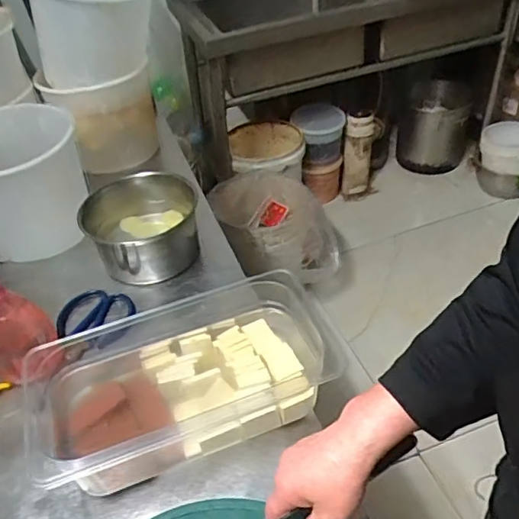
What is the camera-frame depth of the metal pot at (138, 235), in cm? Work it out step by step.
Edges: (78, 226), (197, 226)
Actual size across the view ≈ 18.0 cm
Apparent size = 197 − 78 = 119 px
Focal length ≈ 540 px
Distance = focal length × actual size / apparent size = 540 × 18.0 / 119 = 81.7 cm
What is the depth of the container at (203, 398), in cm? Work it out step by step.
Edges: (26, 440), (337, 339)
Actual size across the view ≈ 37.2 cm
Apparent size = √((337 − 26)² + (440 − 339)²) = 327 px
Distance = focal length × actual size / apparent size = 540 × 37.2 / 327 = 61.4 cm
